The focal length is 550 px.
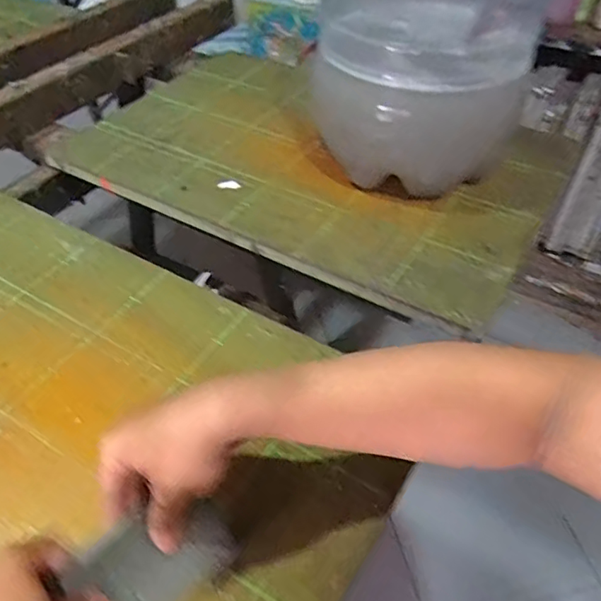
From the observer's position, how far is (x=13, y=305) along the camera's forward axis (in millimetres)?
532

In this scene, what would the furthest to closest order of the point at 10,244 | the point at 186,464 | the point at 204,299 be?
the point at 10,244 > the point at 204,299 > the point at 186,464

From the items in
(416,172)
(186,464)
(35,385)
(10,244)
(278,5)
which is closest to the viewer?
(186,464)

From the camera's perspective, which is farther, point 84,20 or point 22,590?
point 84,20

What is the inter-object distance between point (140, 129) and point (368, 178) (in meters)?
0.329

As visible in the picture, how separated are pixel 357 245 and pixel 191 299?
0.610ft

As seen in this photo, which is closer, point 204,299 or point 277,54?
point 204,299

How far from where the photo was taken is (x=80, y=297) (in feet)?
1.771

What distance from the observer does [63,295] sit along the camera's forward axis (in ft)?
1.776

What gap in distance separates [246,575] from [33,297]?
13.40 inches

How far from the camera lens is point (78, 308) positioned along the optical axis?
530 millimetres

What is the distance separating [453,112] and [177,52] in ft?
1.863

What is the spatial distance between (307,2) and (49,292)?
135.4 cm

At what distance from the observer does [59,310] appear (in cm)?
52.8

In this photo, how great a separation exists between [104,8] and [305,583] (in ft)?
3.311

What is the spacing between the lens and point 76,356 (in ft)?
1.613

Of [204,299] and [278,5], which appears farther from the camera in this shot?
[278,5]

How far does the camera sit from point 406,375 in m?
0.325

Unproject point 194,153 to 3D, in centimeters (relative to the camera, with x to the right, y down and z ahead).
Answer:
(-13.9, -19.2, 72.4)

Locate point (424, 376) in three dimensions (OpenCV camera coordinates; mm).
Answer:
(73, 45, 327)

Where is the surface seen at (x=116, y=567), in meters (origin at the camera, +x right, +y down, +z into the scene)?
(-0.111, 0.161, 0.334)

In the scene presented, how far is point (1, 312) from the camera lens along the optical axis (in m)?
0.527

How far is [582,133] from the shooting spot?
1.469 m
